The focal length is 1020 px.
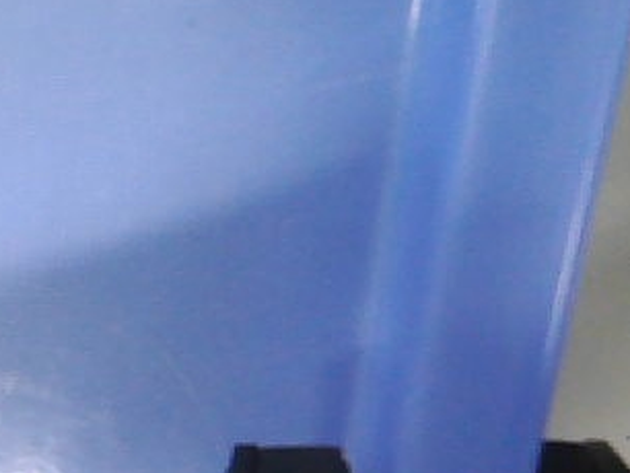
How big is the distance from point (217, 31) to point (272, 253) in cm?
3.4

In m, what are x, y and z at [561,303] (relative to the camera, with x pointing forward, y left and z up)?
(0.096, -0.024, -0.006)

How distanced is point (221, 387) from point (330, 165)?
3.8 centimetres

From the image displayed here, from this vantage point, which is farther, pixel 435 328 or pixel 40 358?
pixel 40 358

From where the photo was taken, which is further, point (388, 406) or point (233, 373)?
point (233, 373)

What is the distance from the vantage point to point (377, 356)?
0.505ft

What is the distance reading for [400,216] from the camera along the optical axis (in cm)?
15.0

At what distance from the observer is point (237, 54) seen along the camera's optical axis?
0.505ft

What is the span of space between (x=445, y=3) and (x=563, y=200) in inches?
1.95

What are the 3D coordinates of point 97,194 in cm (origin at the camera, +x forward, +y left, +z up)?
(15.8, 3.3, 0.6)

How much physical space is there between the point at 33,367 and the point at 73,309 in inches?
0.40

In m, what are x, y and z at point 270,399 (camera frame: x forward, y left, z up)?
(0.158, 0.007, -0.025)

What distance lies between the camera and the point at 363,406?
0.16 m

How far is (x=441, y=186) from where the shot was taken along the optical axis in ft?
0.32

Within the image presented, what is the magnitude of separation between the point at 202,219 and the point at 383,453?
66mm

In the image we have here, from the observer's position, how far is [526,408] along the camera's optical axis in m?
0.09

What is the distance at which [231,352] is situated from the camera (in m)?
0.16

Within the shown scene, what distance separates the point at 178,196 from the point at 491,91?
0.07m

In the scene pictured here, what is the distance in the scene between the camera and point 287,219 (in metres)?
0.16

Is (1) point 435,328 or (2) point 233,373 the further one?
(2) point 233,373

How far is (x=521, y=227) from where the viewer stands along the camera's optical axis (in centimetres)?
9.6
